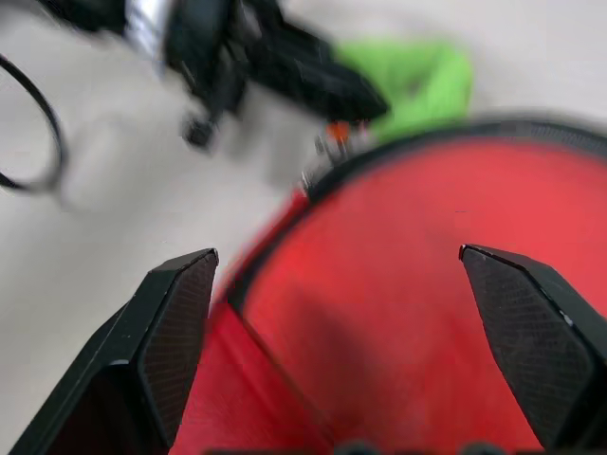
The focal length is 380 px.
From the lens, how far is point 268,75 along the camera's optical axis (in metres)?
0.18

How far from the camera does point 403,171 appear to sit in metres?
0.17

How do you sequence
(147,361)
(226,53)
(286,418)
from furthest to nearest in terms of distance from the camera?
(226,53) > (286,418) > (147,361)

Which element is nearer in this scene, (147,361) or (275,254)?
(147,361)

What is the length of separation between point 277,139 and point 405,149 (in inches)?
2.86

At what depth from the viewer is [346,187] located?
171mm

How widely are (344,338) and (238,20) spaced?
0.14 metres

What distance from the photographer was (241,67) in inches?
6.92

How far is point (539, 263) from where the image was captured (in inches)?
3.13

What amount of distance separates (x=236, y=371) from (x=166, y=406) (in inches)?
2.98

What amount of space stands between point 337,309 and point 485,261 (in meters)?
0.07

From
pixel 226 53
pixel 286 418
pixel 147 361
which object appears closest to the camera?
pixel 147 361

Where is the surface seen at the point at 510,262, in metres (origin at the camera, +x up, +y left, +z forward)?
(-0.008, -0.047, 0.082)

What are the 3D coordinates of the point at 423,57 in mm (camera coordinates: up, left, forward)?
(89, -65, 193)

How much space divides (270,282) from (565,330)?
4.31 inches

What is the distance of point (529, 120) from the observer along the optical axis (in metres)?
0.17

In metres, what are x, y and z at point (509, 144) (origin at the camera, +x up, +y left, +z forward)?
(0.037, -0.093, 0.163)

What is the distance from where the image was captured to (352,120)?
0.601ft

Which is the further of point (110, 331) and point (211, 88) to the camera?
point (211, 88)

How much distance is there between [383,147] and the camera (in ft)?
0.57

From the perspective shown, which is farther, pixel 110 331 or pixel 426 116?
pixel 426 116

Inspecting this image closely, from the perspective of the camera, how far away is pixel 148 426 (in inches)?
2.58

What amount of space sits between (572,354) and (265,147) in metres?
0.17
